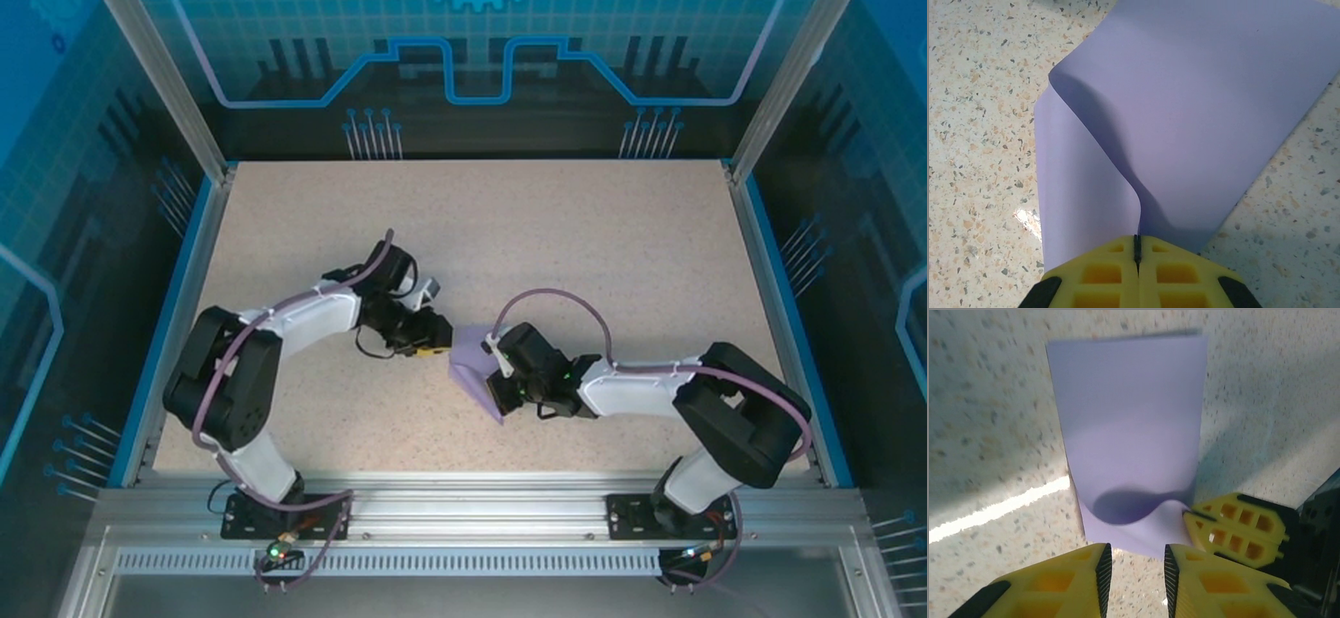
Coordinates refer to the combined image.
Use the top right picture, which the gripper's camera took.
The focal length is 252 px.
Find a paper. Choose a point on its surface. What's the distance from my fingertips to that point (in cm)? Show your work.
Where the fingertips would meet: pixel (1138, 249), depth: about 9.3 cm
Paper: pixel (1199, 96), depth: about 10.8 cm
Ahead = object depth - fingertip depth = 10.8 - 9.3 = 1.5 cm
Right of the fingertips: about 2.6 cm
Down from the fingertips: about -6.0 cm
Straight-line distance = sqrt(ahead^2 + right^2 + down^2) = sqrt(1.5^2 + 2.6^2 + (-6.0)^2) = 6.7 cm
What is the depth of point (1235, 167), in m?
0.100
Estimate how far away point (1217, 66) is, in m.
0.108
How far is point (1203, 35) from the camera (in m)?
0.111
